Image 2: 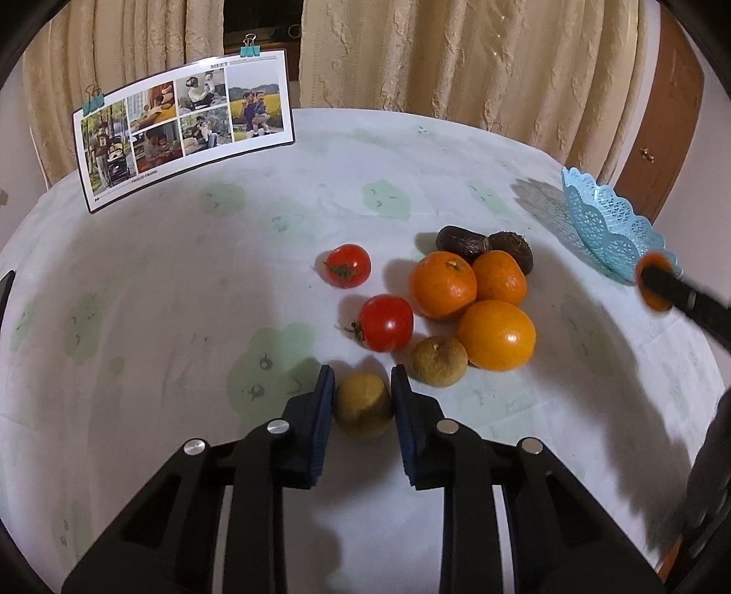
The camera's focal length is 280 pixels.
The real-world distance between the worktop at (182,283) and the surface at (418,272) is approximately 15 cm.
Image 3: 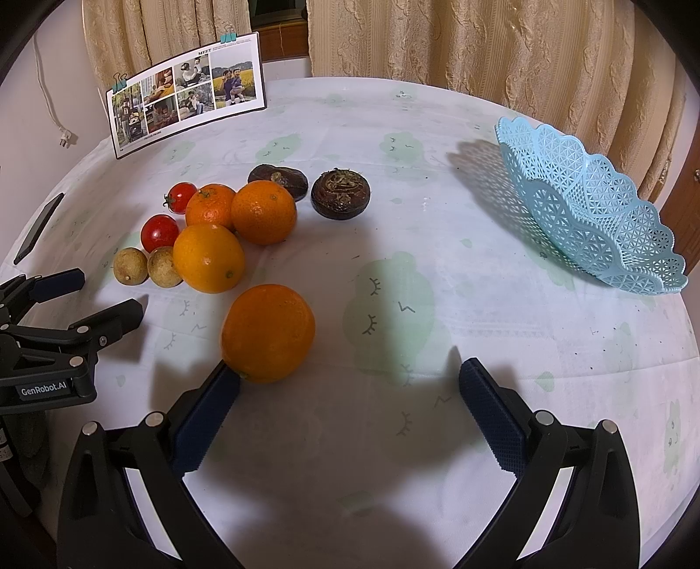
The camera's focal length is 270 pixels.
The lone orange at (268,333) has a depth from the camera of 10 cm.
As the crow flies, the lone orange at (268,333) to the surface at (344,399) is 4 cm.
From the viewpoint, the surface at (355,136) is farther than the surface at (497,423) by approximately 18 cm.
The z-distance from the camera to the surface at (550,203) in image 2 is 31 cm.
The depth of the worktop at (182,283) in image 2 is 16 cm.
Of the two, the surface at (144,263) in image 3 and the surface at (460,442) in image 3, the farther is the surface at (144,263) in image 3.
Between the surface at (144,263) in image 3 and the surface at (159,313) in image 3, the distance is 4 cm.
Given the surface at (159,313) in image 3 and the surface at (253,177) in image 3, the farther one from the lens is the surface at (253,177) in image 3.
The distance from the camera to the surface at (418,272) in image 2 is 15 cm.
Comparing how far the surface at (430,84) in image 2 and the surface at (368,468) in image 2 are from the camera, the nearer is the surface at (368,468) in image 2.
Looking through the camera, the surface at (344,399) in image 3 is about 11 cm away.
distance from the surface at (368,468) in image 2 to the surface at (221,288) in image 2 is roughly 13 cm
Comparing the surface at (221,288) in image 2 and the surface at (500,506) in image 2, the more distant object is the surface at (221,288) in image 2.
